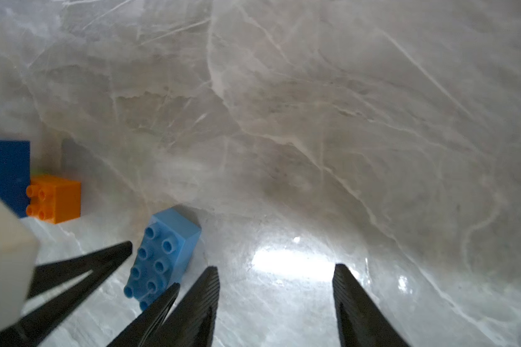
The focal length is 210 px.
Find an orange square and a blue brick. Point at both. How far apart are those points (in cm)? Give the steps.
Orange square: pixel (54, 194), depth: about 17.7 cm
Blue brick: pixel (171, 236), depth: about 14.4 cm
Offset in the image plane: about 11.7 cm
Depth offset = 17.7 - 14.4 = 3.3 cm
Straight-line distance = sqrt(offset in the image plane^2 + depth offset^2) = sqrt(11.7^2 + 3.3^2) = 12.2 cm
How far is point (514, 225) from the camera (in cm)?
10.8
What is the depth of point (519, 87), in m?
0.10
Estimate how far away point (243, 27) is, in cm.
14.3
